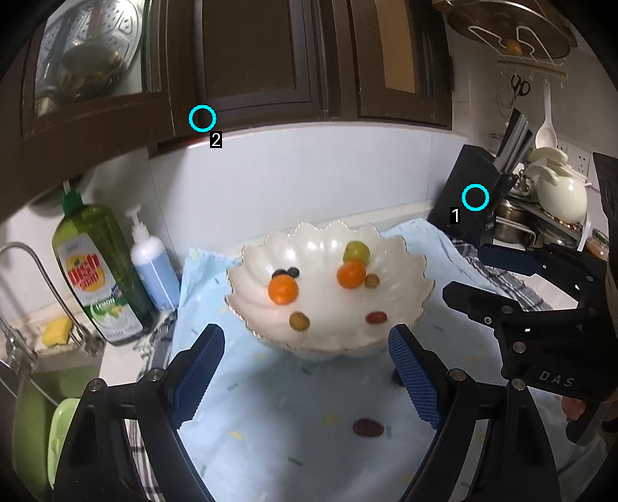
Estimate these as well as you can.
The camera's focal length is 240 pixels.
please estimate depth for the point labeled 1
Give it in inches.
approximately 15.2 inches
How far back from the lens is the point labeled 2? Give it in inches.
approximately 15.5 inches
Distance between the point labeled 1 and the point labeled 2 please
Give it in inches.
approximately 23.2 inches
